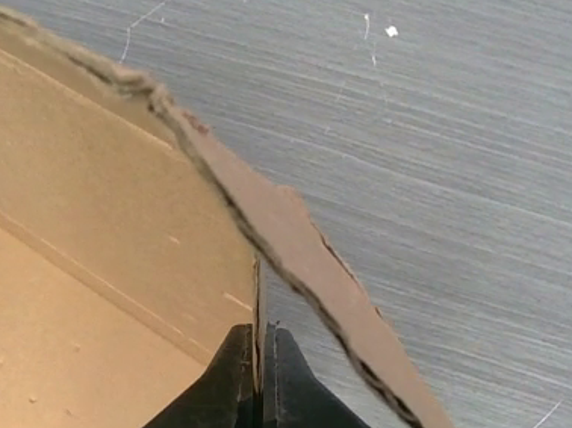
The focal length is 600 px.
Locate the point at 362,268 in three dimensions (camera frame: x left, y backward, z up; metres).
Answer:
(-0.046, -0.359, -0.033)

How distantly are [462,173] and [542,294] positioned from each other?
8.8 centimetres

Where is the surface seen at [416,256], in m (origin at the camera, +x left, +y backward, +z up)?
(-0.079, -0.362, -0.026)

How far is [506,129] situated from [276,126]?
146mm

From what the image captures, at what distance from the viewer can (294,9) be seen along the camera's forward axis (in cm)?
41.2

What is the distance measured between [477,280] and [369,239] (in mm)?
68

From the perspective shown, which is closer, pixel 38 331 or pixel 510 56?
pixel 38 331

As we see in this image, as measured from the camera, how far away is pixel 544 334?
1.141 feet

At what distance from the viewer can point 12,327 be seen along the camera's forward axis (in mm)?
344

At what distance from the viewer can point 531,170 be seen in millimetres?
378

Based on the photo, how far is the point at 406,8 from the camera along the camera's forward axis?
0.412m

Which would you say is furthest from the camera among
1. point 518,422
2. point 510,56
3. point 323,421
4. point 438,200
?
point 510,56

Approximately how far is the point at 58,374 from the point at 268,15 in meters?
0.267

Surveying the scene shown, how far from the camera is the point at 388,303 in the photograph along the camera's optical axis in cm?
35.3

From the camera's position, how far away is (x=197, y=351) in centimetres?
32.3

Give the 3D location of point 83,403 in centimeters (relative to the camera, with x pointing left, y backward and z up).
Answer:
(11.6, -32.8, -10.8)

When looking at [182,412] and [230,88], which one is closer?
[182,412]

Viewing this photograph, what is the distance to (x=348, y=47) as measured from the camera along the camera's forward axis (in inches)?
15.89

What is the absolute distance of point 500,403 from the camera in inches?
13.24

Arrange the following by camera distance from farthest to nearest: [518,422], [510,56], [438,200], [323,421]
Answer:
[510,56] → [438,200] → [518,422] → [323,421]

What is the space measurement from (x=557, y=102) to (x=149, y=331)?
0.965 ft

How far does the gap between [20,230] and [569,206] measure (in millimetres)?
329

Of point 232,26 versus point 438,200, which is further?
point 232,26
